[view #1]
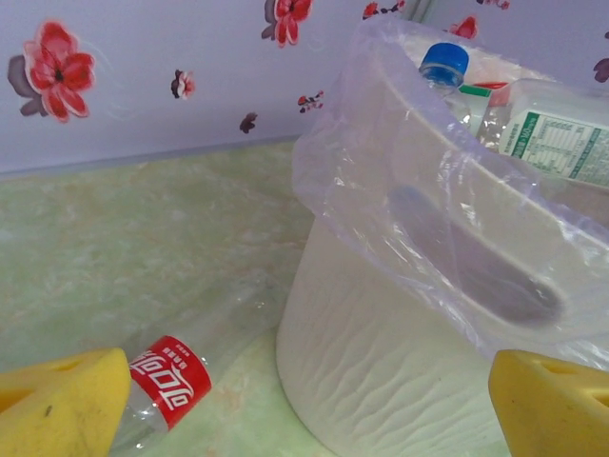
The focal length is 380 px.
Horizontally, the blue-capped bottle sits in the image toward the right.
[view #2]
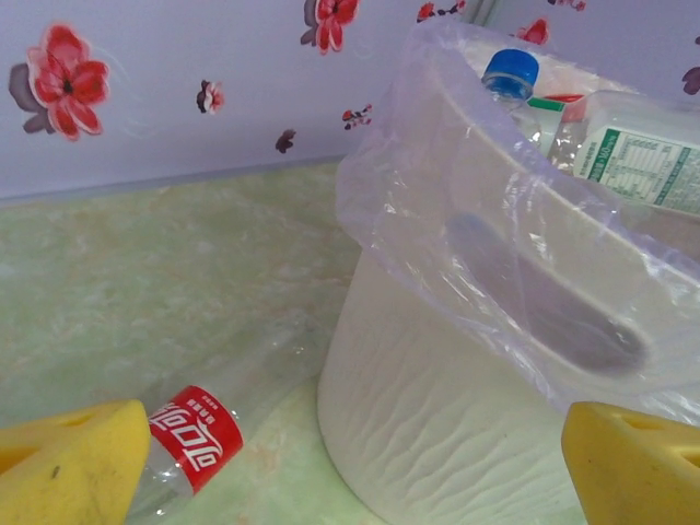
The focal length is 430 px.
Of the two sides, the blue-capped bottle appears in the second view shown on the right.
